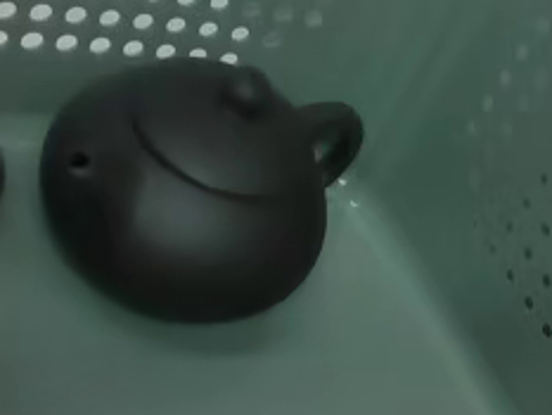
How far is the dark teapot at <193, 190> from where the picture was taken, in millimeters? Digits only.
372
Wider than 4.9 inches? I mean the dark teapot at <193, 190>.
no
